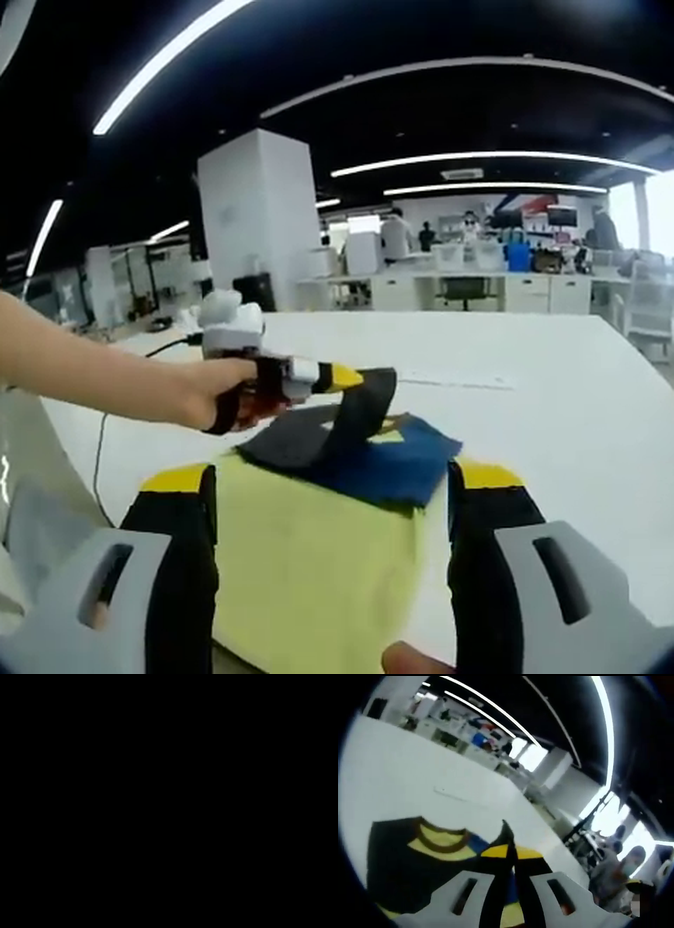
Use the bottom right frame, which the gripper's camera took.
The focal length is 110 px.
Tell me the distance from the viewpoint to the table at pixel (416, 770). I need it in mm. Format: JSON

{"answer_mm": 294}

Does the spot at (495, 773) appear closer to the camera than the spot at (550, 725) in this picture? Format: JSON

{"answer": true}

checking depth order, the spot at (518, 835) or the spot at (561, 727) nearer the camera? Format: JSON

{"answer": "spot at (518, 835)"}

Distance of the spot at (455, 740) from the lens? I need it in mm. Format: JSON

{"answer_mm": 2441}

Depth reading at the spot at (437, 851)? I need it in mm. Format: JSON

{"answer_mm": 166}

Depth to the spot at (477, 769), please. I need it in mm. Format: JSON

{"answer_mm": 765}

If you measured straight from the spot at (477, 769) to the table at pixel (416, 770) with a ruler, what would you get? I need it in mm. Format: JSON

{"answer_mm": 493}

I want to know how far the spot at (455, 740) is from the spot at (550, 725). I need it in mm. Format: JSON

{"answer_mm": 3305}

